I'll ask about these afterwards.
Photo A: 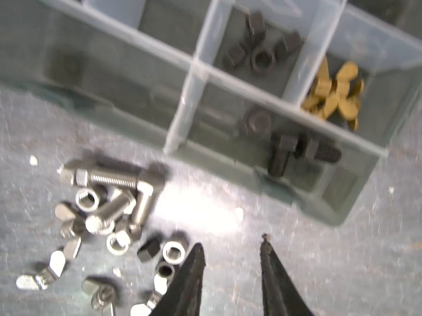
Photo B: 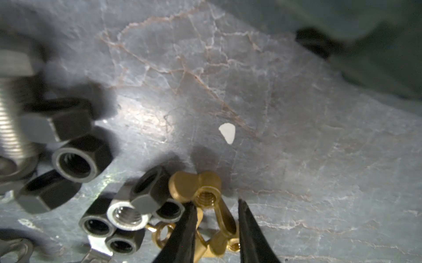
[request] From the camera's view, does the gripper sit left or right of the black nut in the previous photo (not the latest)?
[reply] left
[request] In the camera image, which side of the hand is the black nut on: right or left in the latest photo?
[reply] left
